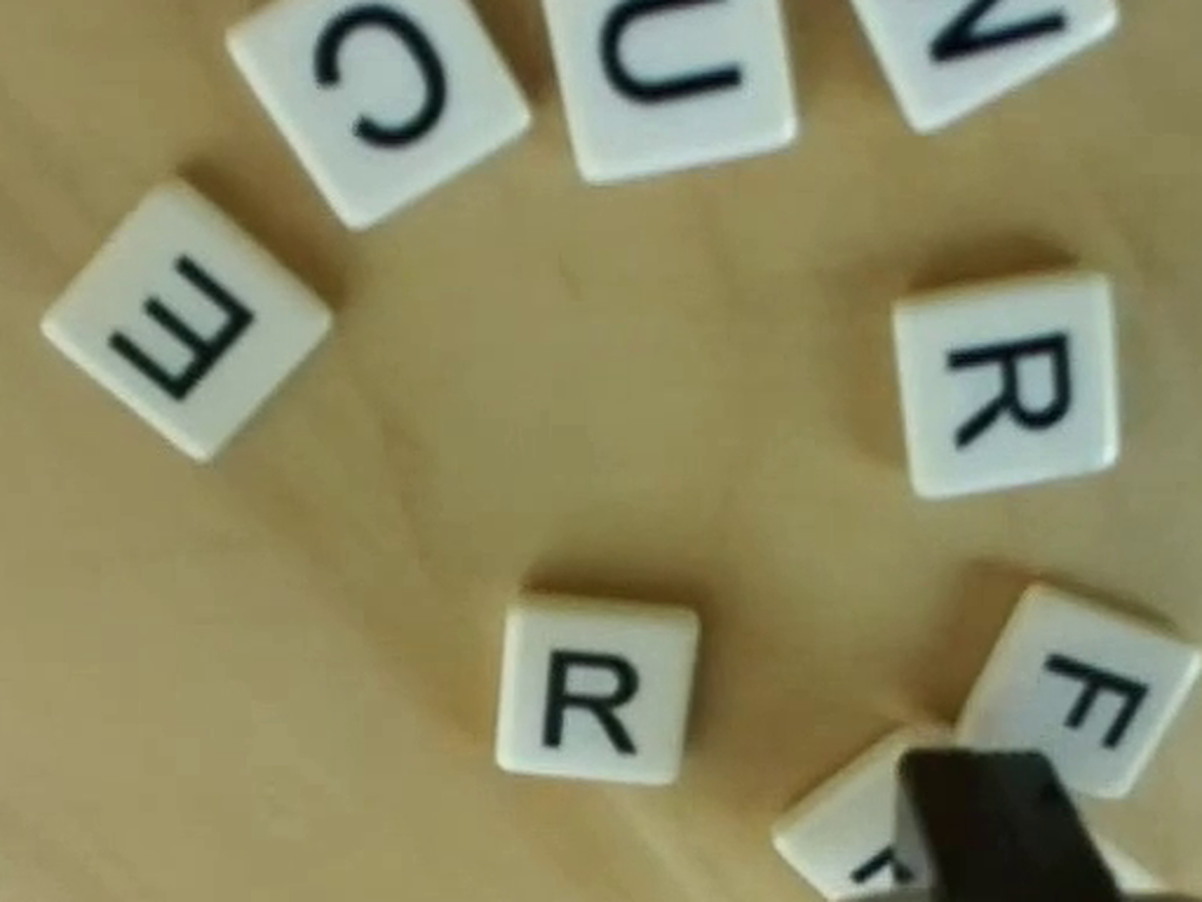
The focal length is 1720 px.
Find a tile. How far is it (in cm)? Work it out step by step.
Position in the image: (367, 59)
Edges: (285, 135), (477, 16)
Size in the image = √((477 − 285)² + (135 − 16)²) = 226 px
Real size ≈ 1.9 cm
Distance = focal length × real size / size in the image = 1720 × 1.9 / 226 = 14.5 cm
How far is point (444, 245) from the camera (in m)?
0.152
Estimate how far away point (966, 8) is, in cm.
14.1
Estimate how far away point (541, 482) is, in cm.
16.2
